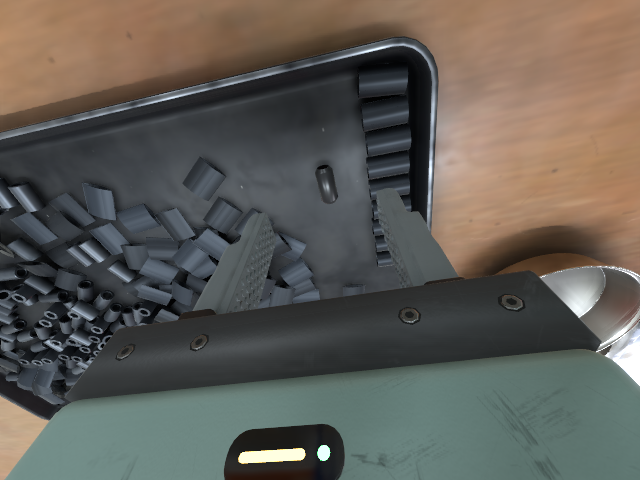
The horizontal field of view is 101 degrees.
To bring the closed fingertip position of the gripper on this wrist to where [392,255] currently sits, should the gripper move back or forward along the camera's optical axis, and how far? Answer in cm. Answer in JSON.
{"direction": "back", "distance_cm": 3.8}

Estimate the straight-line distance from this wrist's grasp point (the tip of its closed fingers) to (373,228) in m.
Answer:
0.080

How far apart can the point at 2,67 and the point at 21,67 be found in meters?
0.013

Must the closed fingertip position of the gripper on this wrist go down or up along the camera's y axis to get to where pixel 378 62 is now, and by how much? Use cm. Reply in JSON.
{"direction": "up", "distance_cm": 9.7}

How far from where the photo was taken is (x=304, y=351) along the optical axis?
0.056 m

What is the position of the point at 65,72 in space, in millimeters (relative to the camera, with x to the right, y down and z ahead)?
(-168, -110, 174)

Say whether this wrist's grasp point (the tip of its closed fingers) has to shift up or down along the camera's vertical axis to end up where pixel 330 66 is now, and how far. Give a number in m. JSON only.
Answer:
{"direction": "up", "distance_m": 0.088}

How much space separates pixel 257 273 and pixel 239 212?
0.386ft

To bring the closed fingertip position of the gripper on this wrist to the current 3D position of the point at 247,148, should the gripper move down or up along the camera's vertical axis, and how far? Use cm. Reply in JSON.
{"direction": "up", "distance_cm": 5.5}

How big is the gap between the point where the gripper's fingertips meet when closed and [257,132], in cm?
8.8

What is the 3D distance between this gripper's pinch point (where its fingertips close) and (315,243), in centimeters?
9.5

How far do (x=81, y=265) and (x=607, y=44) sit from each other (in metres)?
0.453

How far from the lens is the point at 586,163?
20.3 centimetres

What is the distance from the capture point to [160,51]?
0.547 feet

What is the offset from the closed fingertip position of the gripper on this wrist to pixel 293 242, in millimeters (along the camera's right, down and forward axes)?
(-26, 16, 89)

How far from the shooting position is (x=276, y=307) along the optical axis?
0.226 feet

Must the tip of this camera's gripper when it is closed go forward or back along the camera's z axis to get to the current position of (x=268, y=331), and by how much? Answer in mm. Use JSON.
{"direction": "back", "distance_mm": 89}

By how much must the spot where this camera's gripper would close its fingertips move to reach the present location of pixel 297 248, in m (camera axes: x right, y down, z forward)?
(-0.023, 0.021, 0.092)

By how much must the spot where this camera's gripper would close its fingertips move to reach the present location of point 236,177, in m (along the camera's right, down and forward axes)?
(-0.068, -0.036, 0.058)

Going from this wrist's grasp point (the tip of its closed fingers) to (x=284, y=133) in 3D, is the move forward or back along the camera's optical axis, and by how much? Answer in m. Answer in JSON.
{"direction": "forward", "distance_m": 0.039}
